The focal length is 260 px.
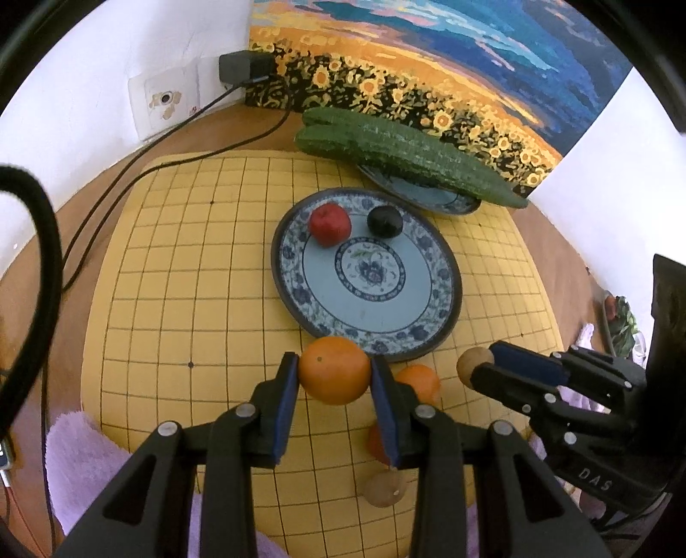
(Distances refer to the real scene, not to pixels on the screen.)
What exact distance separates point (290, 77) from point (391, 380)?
1.182 ft

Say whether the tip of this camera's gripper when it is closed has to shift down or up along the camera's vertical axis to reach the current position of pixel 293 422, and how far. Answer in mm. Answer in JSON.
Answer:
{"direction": "down", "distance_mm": 42}

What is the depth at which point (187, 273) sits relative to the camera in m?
0.167

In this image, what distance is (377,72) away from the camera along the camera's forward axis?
237 mm

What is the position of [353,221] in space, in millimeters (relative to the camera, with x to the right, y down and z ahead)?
(19, -59, 213)

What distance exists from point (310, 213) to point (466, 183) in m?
0.162

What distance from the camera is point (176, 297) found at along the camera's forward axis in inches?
6.20

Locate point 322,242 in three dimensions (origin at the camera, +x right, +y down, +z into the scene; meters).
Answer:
(-0.007, -0.035, 0.185)

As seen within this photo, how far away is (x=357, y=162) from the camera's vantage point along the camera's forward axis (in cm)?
21.5

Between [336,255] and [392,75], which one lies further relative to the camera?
[392,75]

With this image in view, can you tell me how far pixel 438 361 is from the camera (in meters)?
0.178

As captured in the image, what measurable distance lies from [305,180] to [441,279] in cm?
15.2

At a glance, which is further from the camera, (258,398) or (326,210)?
(326,210)

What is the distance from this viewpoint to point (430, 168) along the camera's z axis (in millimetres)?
212

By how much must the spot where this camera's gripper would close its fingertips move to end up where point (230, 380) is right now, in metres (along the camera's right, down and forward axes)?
(-0.061, 0.018, 0.013)

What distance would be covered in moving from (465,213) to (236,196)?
223mm

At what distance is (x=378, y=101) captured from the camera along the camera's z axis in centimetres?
27.5

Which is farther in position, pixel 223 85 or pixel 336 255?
pixel 223 85

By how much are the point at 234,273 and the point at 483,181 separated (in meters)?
0.255

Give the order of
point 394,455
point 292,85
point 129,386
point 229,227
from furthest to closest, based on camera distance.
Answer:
point 292,85, point 229,227, point 129,386, point 394,455

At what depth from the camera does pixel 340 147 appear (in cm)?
19.8

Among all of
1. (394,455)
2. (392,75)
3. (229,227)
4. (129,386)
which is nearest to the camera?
(394,455)

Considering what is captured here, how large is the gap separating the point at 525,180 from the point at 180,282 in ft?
1.634

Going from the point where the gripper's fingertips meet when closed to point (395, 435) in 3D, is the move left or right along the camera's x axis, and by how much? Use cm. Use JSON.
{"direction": "right", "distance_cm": 2.0}

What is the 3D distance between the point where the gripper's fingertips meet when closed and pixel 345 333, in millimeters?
37

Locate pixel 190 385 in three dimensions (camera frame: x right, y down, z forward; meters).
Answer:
(-0.085, 0.056, 0.136)

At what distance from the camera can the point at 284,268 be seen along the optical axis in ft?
0.564
